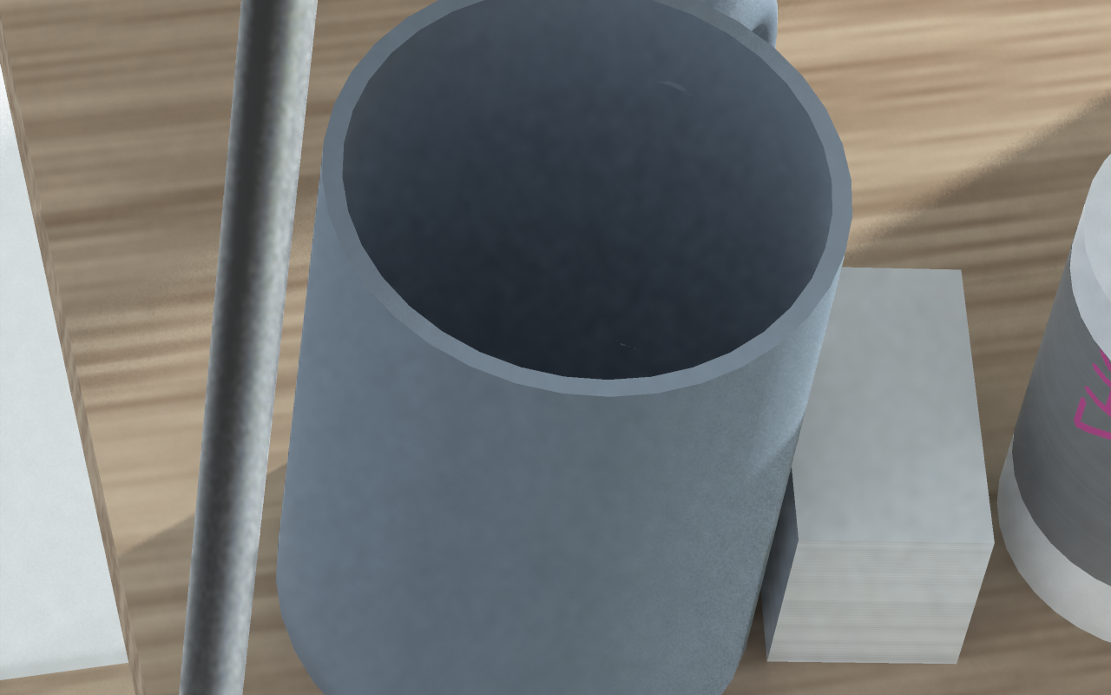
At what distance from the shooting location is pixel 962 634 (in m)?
0.847

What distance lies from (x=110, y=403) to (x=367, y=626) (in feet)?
0.259

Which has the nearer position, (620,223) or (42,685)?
(620,223)

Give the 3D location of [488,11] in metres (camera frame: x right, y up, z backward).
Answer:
(-0.010, 0.051, -0.789)

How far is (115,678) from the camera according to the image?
114.1cm

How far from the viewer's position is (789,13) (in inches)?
36.75

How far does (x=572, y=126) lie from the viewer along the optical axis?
2.679 ft

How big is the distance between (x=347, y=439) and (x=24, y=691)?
369mm

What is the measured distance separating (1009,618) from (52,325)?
0.402 metres

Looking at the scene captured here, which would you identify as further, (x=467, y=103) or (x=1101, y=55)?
(x=1101, y=55)

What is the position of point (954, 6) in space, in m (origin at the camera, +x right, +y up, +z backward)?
(0.072, 0.062, -0.938)

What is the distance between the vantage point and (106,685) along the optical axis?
1.140 meters

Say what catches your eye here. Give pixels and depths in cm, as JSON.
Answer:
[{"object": "mug", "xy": [566, 262], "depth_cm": 84.5}]

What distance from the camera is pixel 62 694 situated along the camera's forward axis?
1.137 m

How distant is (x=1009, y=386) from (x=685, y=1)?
0.129 meters

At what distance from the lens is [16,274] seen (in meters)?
1.217

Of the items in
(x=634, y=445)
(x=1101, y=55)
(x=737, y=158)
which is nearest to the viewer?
(x=634, y=445)

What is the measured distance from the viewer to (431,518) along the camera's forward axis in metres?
0.779
